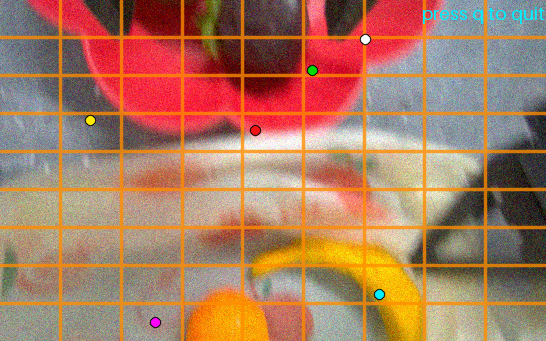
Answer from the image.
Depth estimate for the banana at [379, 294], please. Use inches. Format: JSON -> {"estimate_in": 8.8}
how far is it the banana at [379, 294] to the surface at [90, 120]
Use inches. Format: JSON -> {"estimate_in": 8.8}
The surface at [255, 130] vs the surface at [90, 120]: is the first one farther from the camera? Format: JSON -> {"estimate": false}
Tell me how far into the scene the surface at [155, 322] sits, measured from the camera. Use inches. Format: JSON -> {"estimate_in": 8.5}
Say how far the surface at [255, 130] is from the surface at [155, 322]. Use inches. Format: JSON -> {"estimate_in": 5.6}
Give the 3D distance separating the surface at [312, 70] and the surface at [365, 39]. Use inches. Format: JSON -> {"estimate_in": 1.4}
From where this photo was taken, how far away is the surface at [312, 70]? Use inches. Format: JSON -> {"estimate_in": 9.2}
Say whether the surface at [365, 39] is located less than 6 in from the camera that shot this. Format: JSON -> {"estimate": false}
